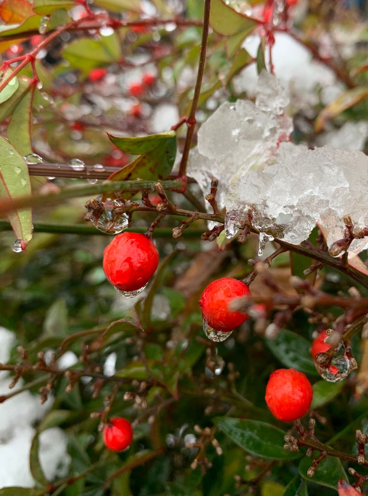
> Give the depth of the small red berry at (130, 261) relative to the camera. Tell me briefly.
Looks like 9.0 cm.
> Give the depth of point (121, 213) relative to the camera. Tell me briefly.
Looks like 9.2 cm.
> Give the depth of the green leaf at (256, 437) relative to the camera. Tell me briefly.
Looks like 10.8 cm.
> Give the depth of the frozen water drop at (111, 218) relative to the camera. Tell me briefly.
Looks like 9.3 cm.
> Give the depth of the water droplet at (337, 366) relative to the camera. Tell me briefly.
Looks like 9.3 cm.
